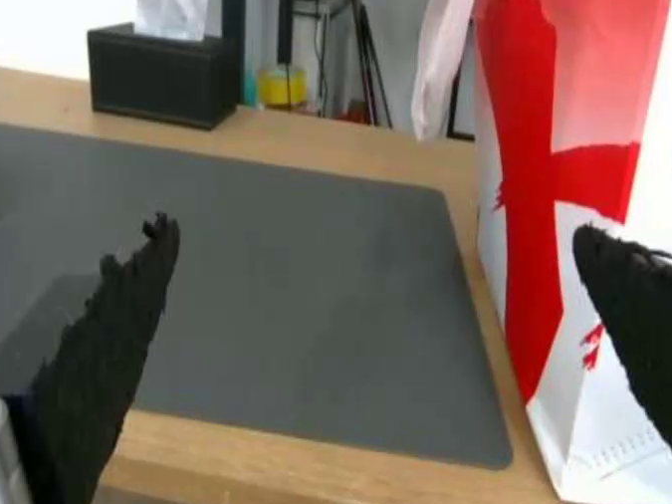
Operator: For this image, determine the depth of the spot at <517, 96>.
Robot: 29.5 cm
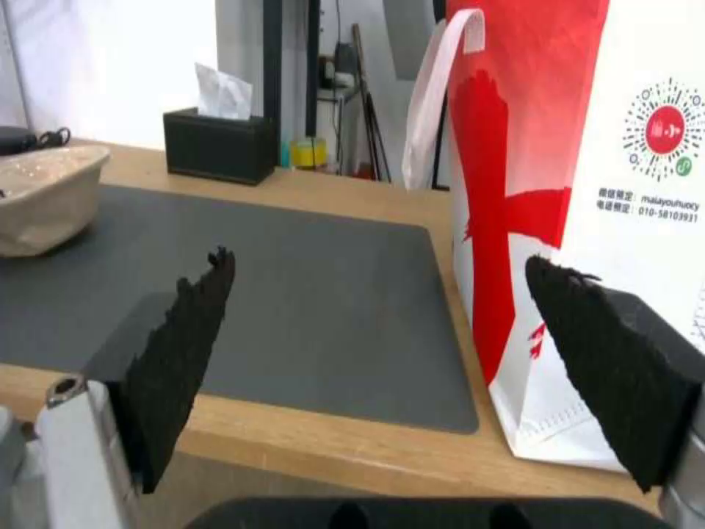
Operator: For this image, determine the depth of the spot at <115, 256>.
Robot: 47.3 cm
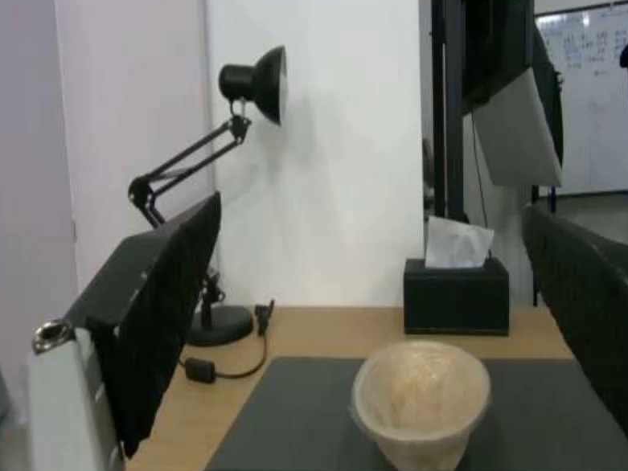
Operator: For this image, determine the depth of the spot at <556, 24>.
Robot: 254.2 cm
